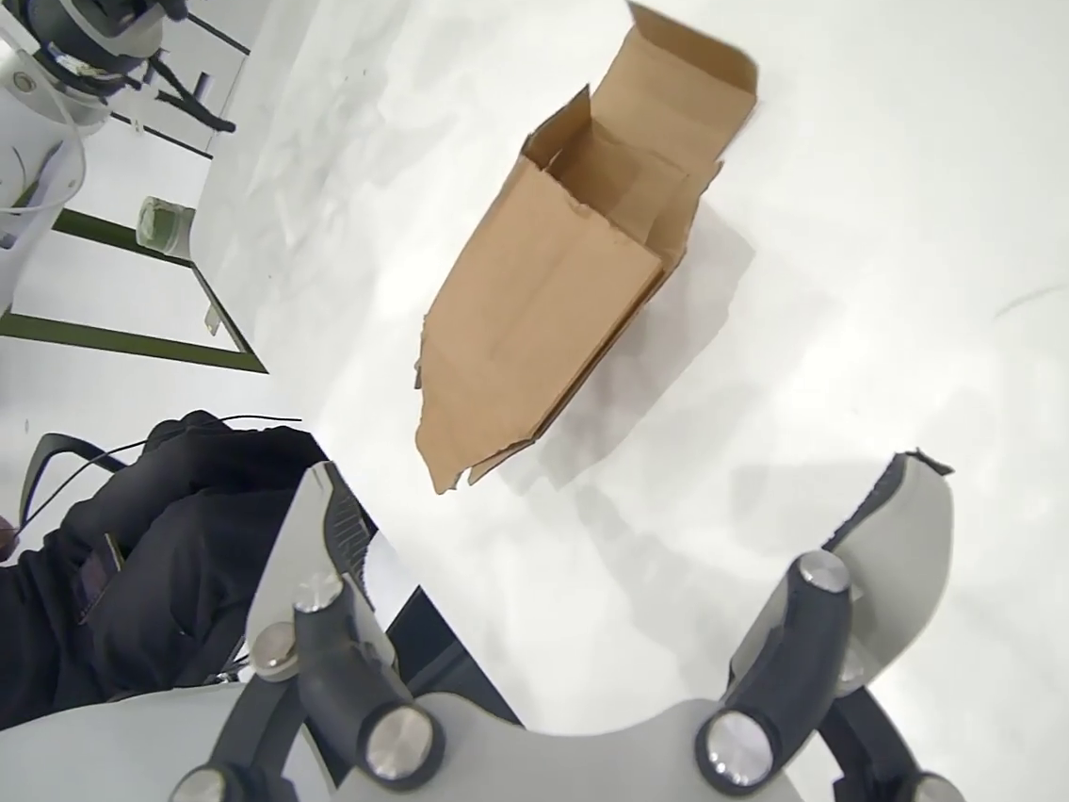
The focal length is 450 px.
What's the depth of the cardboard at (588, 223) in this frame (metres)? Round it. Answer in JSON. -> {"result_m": 0.16}
